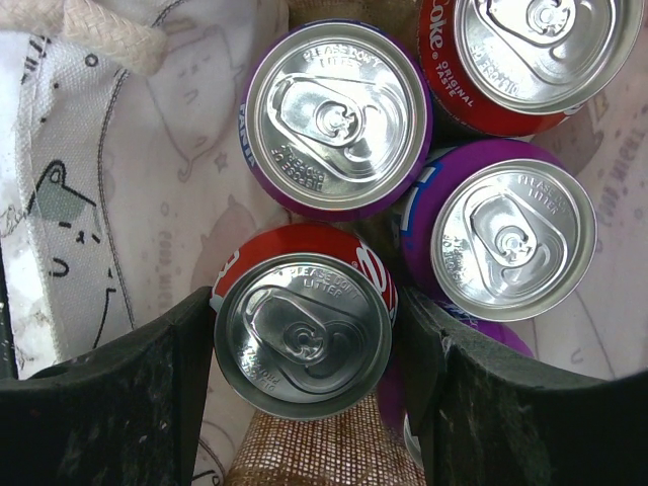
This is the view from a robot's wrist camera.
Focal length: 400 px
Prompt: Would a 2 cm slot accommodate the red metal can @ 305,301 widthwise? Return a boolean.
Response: False

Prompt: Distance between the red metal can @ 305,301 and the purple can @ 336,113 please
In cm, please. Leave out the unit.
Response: 5.6

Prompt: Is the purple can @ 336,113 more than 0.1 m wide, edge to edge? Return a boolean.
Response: False

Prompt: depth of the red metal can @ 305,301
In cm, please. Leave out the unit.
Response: 11.7

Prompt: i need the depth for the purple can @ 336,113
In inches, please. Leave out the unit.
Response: 4.7

